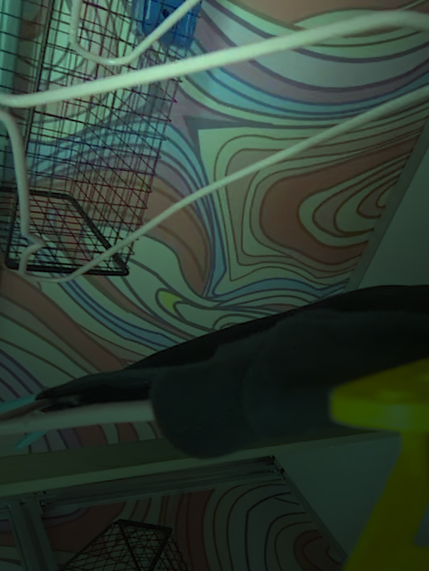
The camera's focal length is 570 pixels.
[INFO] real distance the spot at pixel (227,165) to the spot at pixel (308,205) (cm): 12.0
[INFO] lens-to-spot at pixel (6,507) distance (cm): 75.2
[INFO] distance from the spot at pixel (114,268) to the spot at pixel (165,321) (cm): 16.0
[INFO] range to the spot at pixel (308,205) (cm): 74.8
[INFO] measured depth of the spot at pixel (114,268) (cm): 61.4
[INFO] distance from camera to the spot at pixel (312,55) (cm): 66.0
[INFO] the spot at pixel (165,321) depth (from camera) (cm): 75.6
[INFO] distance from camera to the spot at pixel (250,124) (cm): 67.0
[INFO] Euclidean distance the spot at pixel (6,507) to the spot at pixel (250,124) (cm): 56.1
